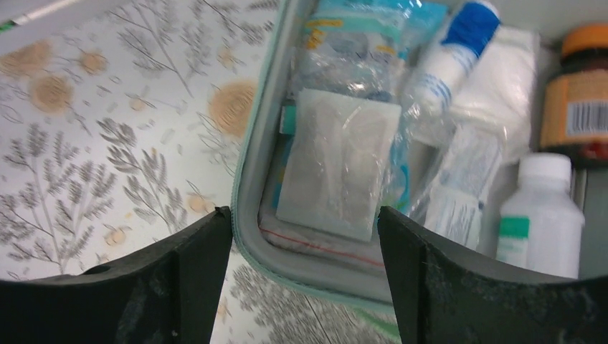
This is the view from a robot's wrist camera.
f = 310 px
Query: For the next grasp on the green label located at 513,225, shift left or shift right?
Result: right
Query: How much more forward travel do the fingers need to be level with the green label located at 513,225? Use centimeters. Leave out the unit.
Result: 2.6
